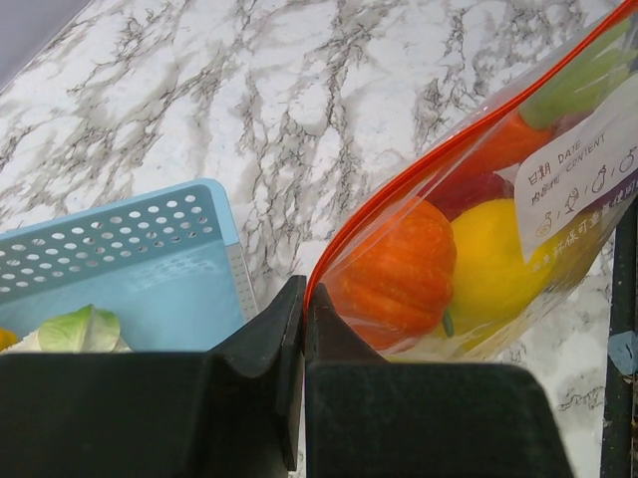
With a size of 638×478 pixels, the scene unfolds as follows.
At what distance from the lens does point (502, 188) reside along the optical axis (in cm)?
16.2

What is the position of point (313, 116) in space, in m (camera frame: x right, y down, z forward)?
(-0.009, -0.144, 0.440)

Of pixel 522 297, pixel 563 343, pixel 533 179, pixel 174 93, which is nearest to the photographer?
pixel 533 179

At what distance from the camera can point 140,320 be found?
1.106 feet

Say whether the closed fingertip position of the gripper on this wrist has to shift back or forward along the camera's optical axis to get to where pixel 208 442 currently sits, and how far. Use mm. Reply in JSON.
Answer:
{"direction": "back", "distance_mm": 110}

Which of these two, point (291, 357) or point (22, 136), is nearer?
point (291, 357)

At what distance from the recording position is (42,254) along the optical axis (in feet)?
1.02

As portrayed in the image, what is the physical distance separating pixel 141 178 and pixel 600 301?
0.45 meters

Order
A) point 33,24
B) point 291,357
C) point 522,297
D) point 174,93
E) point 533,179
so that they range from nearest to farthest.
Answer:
point 291,357, point 533,179, point 522,297, point 174,93, point 33,24

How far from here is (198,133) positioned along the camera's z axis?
1.425 feet

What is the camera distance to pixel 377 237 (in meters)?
0.16

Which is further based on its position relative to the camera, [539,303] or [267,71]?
[267,71]

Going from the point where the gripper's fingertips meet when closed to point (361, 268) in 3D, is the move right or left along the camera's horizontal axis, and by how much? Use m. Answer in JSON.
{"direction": "right", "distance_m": 0.023}

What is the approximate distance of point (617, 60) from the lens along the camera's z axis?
0.502 feet

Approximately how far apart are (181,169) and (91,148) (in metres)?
0.11

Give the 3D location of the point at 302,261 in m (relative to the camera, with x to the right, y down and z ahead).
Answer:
(-0.018, 0.016, 0.360)

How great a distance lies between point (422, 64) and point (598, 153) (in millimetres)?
351

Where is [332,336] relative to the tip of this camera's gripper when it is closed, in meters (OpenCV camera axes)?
(0.009, 0.003, -0.058)

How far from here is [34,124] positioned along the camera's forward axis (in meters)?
0.45

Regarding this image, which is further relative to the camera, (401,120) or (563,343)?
(401,120)

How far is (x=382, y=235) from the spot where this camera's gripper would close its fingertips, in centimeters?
3.9

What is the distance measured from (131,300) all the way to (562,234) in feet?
1.09

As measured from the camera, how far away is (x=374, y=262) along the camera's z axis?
0.525 ft

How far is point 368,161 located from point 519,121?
0.867ft

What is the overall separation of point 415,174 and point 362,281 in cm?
5.0

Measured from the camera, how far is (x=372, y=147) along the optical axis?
16.41 inches

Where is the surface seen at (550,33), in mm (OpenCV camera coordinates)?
(292, -268, 491)
